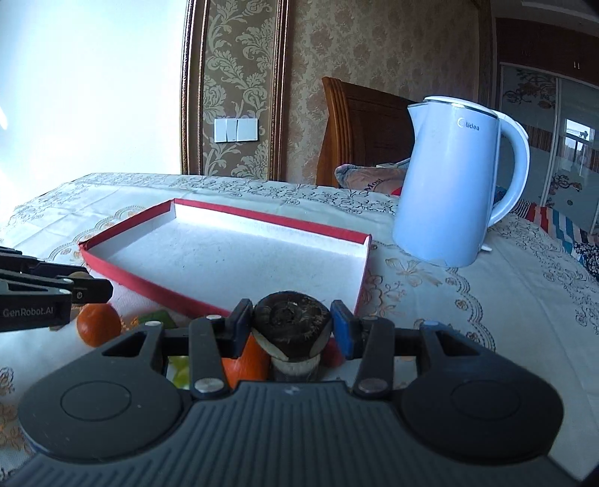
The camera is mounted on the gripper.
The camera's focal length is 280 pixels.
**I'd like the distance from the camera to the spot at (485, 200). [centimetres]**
32 centimetres

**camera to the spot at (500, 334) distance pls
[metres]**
0.22 metres

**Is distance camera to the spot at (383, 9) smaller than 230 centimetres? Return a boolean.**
true

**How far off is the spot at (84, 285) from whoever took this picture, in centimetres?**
14 centimetres

